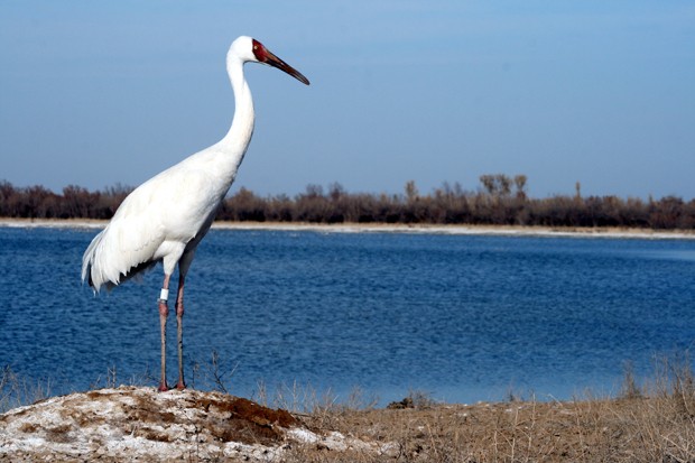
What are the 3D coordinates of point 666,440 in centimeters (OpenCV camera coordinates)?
(203, 133, 1353)

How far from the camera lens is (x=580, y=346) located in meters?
38.7

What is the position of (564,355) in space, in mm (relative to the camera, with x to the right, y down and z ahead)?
(3695, 2119, 36156)

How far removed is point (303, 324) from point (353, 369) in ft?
37.2

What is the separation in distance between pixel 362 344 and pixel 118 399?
22838 millimetres

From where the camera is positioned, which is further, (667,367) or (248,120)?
(667,367)

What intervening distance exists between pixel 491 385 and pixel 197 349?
7116 mm

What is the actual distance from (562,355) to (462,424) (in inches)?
750

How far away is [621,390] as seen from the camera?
21953 millimetres

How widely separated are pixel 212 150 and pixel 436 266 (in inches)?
2461

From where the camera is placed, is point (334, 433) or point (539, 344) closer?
point (334, 433)

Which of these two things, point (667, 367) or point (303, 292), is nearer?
point (667, 367)

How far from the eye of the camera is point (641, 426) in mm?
15727

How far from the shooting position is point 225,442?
1387 cm

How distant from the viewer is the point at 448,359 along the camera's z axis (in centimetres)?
3456

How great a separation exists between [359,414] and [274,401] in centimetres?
95

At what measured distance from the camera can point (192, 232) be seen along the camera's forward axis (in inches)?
657

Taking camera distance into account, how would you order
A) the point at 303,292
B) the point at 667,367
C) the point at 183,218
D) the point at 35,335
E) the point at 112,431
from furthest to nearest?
1. the point at 303,292
2. the point at 35,335
3. the point at 667,367
4. the point at 183,218
5. the point at 112,431

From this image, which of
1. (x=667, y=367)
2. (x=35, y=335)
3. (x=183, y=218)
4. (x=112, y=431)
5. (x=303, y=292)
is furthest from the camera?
(x=303, y=292)

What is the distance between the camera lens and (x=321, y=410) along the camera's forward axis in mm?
18109

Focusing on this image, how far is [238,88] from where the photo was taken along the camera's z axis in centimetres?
1736

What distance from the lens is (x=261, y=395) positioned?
734 inches

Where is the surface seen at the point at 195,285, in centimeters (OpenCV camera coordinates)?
(-425, 151, 5937)
